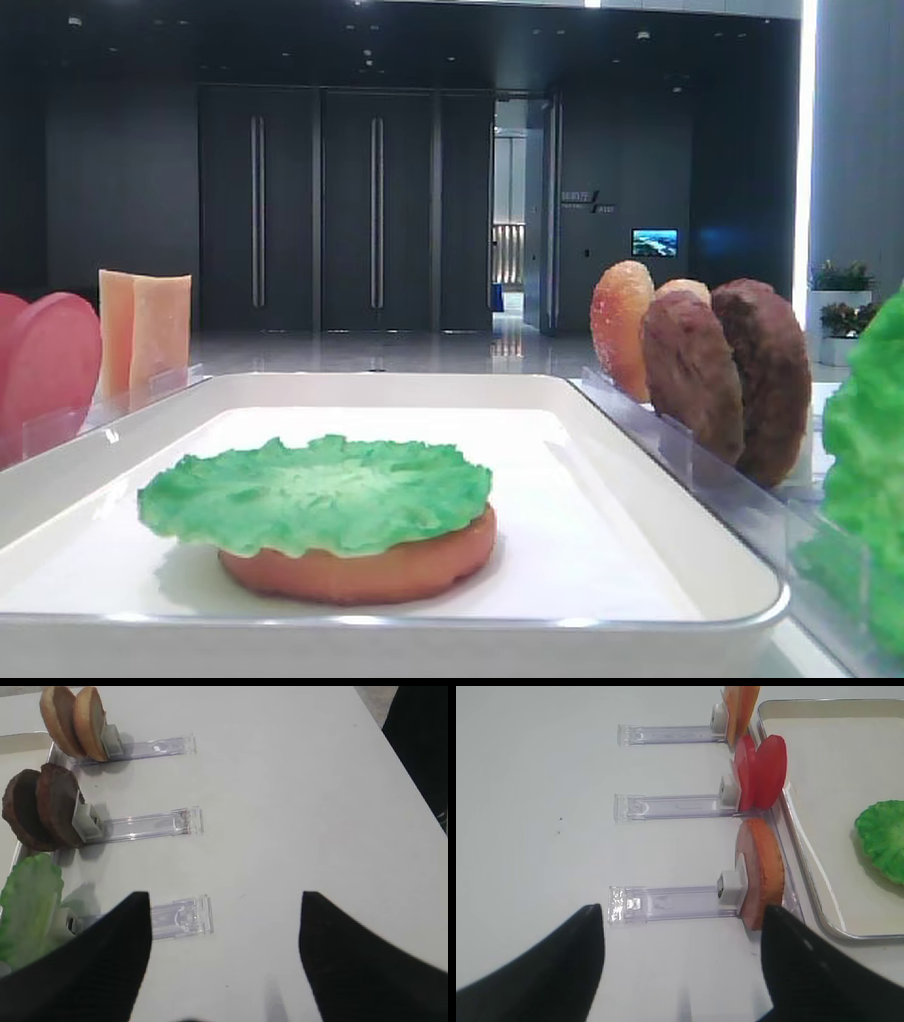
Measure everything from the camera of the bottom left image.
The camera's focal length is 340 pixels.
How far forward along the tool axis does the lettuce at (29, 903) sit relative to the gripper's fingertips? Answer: Around 13.2 centimeters
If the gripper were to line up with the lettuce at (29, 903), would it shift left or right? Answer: Left
